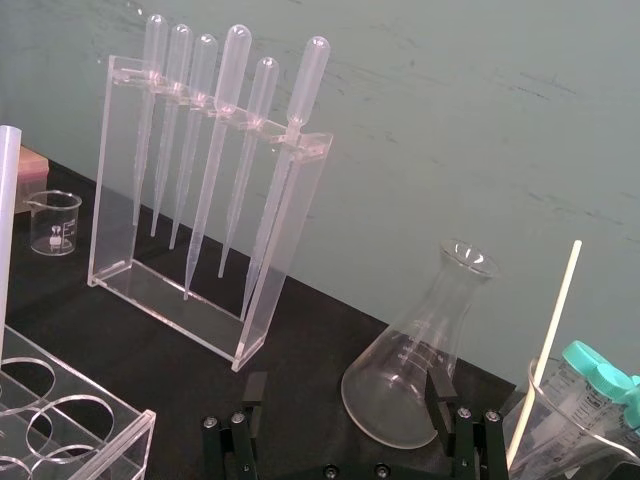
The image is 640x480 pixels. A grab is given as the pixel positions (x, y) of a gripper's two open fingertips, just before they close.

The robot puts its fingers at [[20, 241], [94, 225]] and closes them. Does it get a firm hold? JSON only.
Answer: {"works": true}

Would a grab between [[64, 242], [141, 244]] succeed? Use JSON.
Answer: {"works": false, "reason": "finger_hits_object"}

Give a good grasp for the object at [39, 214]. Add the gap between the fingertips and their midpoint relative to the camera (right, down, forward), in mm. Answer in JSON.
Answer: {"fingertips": [[8, 227], [92, 230]], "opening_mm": 63, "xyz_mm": [-247, -16, 356]}

